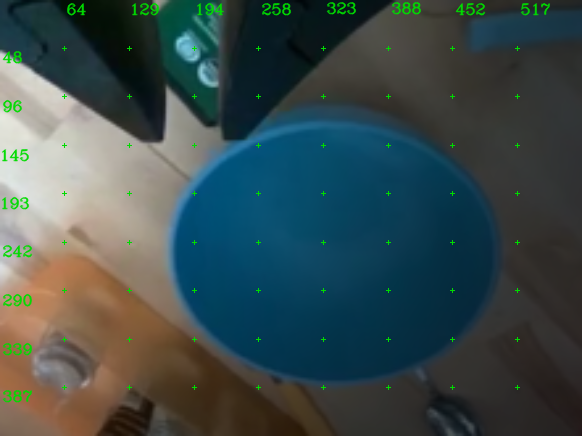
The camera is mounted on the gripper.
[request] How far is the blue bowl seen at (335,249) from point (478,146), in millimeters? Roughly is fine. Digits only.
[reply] 93
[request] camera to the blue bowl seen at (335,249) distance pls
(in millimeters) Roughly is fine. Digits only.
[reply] 337
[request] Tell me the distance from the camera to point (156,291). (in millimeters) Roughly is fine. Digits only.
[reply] 380
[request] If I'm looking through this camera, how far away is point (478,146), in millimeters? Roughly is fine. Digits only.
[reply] 312
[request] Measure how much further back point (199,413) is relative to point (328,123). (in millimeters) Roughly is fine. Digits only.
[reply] 139
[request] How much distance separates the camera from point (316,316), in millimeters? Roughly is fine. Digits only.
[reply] 331
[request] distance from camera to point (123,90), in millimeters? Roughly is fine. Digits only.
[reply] 84
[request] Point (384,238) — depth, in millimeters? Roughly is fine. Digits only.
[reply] 329
